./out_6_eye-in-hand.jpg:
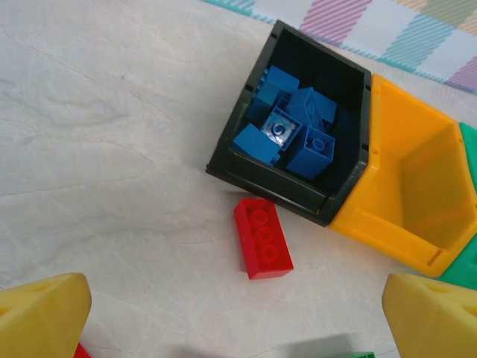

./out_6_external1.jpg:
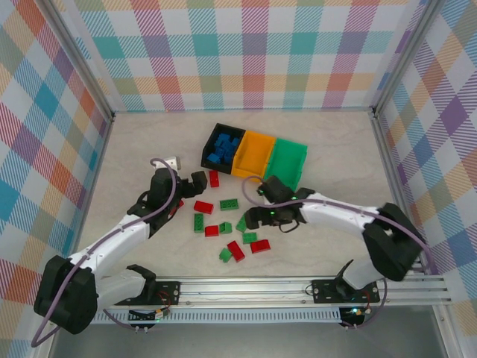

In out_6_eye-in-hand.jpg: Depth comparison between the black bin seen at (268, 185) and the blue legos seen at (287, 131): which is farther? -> blue legos
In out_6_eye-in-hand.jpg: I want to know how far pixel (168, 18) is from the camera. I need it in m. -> 0.375
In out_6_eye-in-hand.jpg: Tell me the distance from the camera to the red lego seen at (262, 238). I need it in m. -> 0.237
